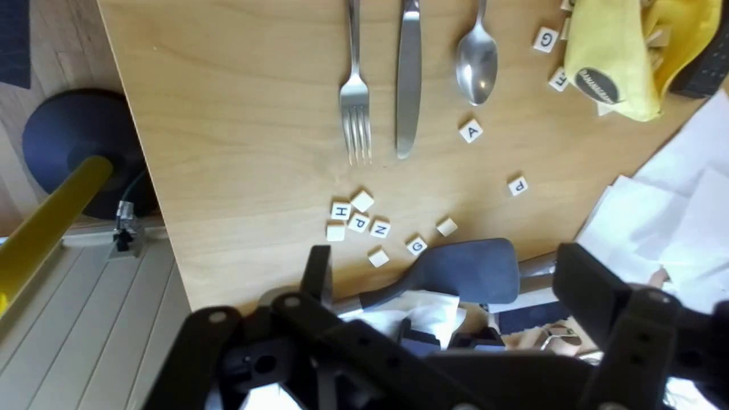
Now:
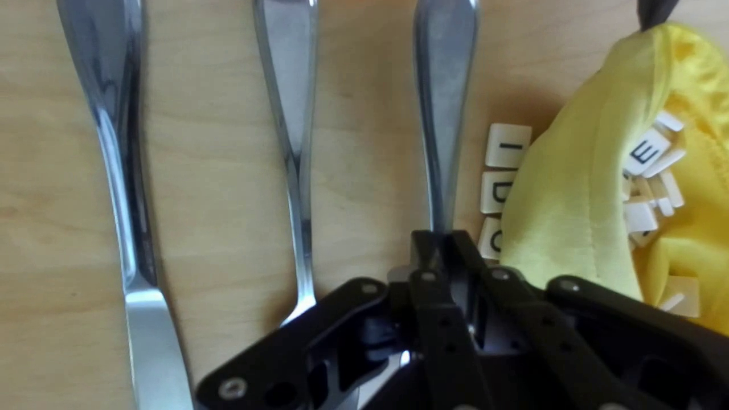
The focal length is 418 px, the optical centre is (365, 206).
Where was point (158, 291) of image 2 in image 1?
[416, 13]
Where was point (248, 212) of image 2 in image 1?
out of view
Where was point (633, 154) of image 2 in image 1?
out of view
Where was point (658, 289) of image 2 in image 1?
[649, 28]
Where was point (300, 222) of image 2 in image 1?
out of view
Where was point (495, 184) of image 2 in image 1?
out of view
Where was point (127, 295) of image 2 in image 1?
[403, 13]
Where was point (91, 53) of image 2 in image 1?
out of view
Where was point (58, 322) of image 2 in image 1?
[370, 26]
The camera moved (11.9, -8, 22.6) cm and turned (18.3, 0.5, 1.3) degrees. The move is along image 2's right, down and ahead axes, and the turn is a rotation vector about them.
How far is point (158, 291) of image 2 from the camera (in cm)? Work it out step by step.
Match in image 1: (416, 13)
Lens distortion: small
Without the rotation = (416, 13) rotated by (-18.3, -0.5, -1.3) degrees = (405, 158)
Disparity in x = 405 - 158 = 247 px
Pixels from centre = 405 - 365 = 40 px
Depth = (focal length * move right - pixels from centre * move ahead) / disparity = (418 * 11.9 - 40 * 22.6) / 247 = (4974.2 - 904) / 247 = 4070.2 / 247 = 16.5 cm
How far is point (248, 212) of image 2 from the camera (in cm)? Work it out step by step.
Match in image 1: out of view, so can't triangulate
Estimated depth: about 17.0 cm
